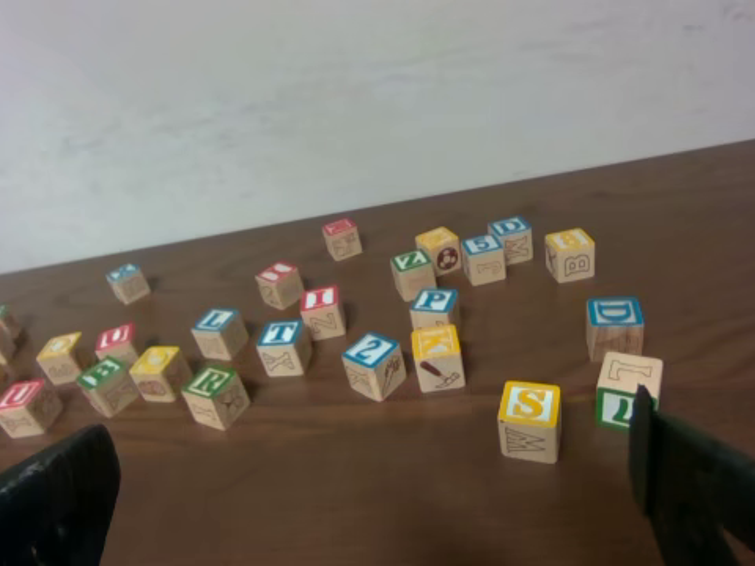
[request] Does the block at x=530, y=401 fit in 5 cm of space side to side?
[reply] Yes.
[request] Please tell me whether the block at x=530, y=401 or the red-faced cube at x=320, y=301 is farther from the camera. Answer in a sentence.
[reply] Ranking the block at x=530, y=401 and the red-faced cube at x=320, y=301 by depth, the farther comes out as the red-faced cube.
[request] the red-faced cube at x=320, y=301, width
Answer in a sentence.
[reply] The true width of the red-faced cube at x=320, y=301 is 3.2 cm.
